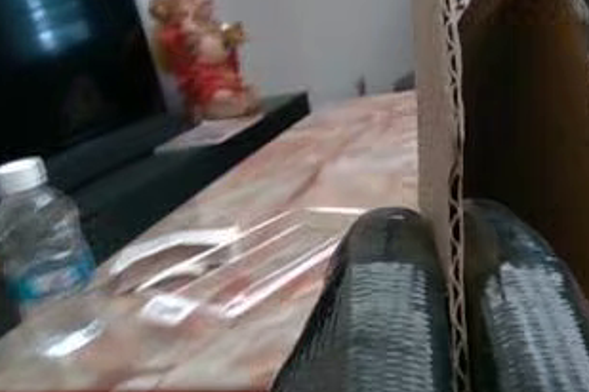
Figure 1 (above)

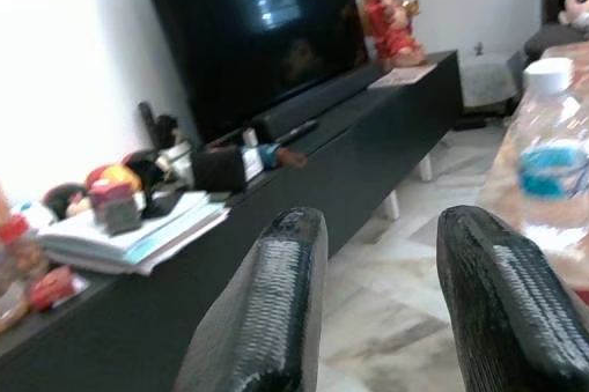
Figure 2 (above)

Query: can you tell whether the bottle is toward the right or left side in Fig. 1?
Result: left
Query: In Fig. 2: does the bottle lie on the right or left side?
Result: right
